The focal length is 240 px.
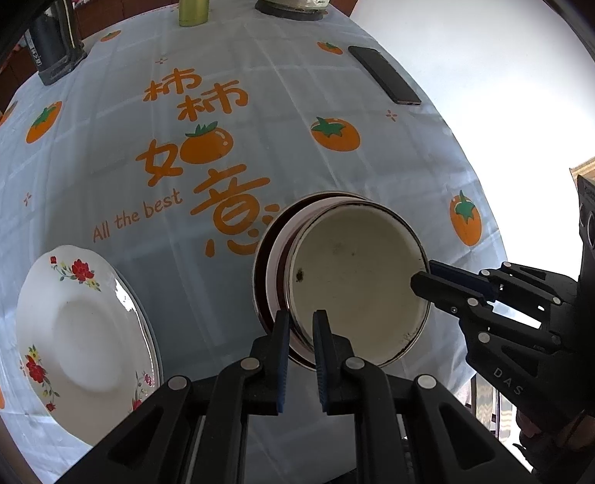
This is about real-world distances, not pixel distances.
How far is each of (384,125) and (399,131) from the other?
2.6 centimetres

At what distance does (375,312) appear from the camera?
165 millimetres

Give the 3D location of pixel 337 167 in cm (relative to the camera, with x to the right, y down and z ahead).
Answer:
(4.4, -8.2, 24.8)

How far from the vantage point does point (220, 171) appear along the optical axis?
216 millimetres

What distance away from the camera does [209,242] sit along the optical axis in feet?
0.647

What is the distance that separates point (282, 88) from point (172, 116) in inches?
5.60

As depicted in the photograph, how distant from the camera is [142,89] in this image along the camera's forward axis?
220 mm

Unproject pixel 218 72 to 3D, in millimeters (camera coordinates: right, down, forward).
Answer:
(-107, -235, 251)

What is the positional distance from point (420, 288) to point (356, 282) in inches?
2.01

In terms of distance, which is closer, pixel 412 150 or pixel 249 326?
pixel 249 326

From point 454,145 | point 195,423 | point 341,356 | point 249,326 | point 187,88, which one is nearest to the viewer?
point 195,423

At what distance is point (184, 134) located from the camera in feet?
0.712

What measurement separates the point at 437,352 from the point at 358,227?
0.641 feet

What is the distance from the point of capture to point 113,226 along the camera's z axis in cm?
17.8

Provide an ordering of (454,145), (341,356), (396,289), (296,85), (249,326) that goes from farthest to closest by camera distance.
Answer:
(454,145) > (296,85) > (249,326) > (396,289) > (341,356)

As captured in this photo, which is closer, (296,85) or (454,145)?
(296,85)

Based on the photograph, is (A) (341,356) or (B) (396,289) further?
(B) (396,289)

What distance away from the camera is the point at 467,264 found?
0.878 feet

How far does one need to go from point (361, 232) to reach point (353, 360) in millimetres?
109

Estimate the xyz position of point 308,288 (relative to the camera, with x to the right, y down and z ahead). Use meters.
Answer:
(0.008, 0.033, 0.168)

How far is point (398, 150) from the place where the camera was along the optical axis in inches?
11.11

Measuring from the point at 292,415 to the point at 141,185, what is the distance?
265 millimetres

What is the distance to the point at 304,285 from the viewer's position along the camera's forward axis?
0.167 metres
